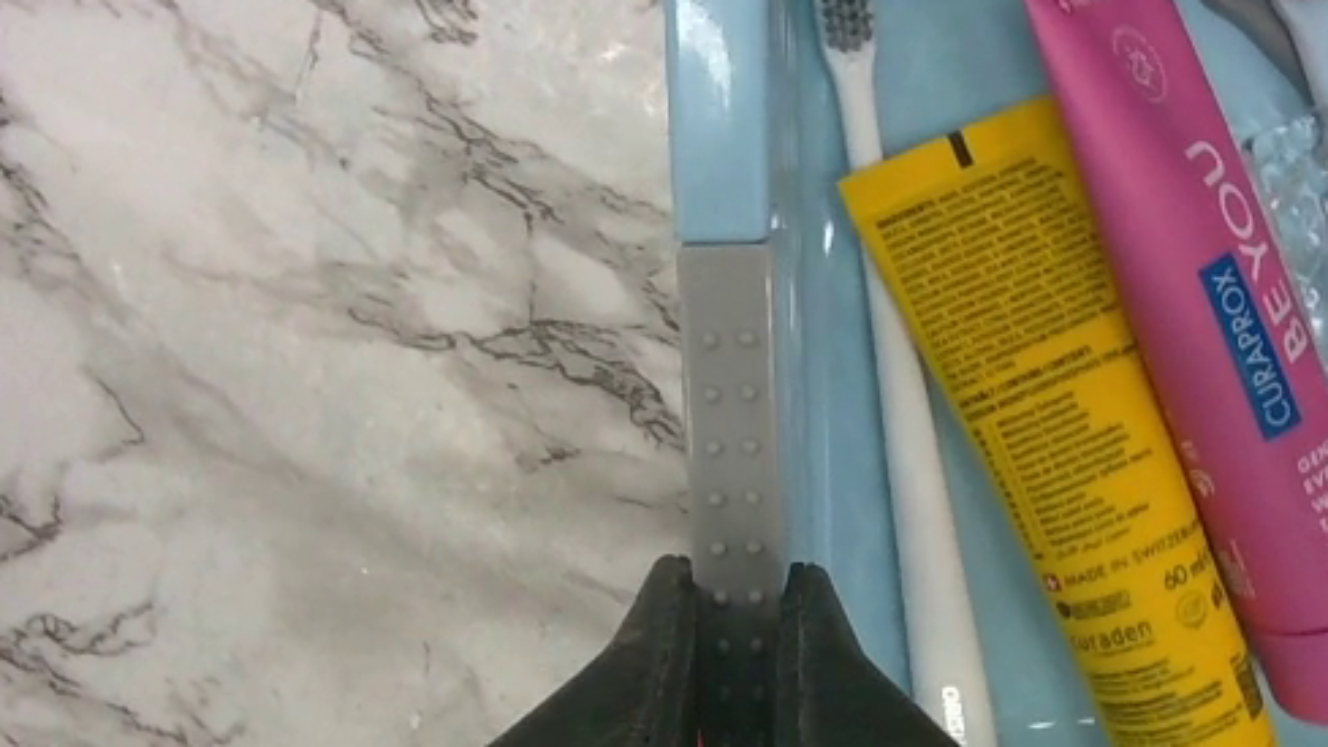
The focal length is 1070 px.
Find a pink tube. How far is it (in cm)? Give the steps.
Location: (1228, 346)
Edges: (1144, 353), (1297, 297)
Size in pixels = sqrt((1297 - 1144)^2 + (353 - 297)^2) = 163 px
Physical size ≈ 2.7 cm
Distance from the camera = focal length * physical size / size in pixels = 1070 * 2.7 / 163 = 17.7 cm
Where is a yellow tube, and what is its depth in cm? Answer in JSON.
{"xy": [973, 224], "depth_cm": 18.5}
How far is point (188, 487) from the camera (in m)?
0.213
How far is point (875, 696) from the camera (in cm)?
9.5
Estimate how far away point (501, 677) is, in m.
0.223
